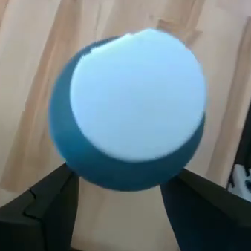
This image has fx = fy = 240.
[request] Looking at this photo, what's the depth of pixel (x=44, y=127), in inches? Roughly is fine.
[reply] about 8 in
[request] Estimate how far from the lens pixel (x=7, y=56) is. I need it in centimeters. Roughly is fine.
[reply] about 20 cm
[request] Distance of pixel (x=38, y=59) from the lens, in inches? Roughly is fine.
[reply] about 8 in
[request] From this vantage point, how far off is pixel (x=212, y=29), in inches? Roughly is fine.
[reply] about 9 in
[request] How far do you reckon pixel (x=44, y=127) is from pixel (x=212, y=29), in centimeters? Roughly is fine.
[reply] about 17 cm
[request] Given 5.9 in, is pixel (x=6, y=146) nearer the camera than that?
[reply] no
